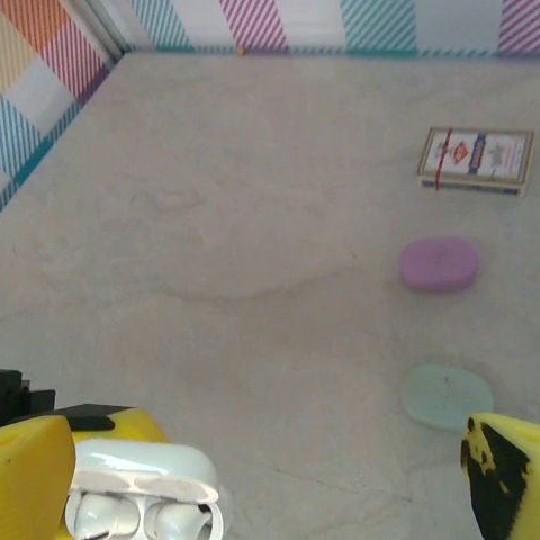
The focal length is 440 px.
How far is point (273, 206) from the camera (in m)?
0.464
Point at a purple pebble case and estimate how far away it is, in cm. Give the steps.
Pixel: (439, 263)
Edge pixels: (439, 236), (439, 291)
Span in pixels = 291 - 236 = 55 px
True span: about 4.5 cm
Distance from the camera = focal length * true span / span in pixels = 440 * 4.5 / 55 = 36.0 cm
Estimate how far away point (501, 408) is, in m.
0.305
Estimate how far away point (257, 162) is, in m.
0.504
